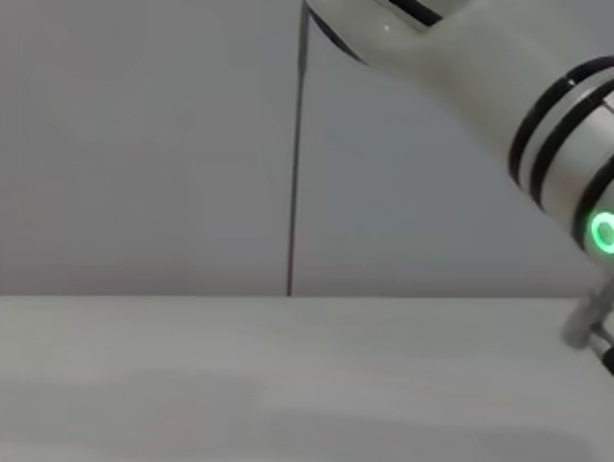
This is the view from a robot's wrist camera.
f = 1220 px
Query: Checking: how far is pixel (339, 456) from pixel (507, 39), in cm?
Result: Somewhere around 24 centimetres.
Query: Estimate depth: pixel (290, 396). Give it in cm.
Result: I'd say 69 centimetres.
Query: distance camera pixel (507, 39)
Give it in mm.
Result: Close to 469 millimetres.
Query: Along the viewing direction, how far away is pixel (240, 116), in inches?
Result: Approximately 34 inches.
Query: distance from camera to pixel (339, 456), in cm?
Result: Estimated at 61 centimetres.
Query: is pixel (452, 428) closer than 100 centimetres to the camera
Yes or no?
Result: Yes
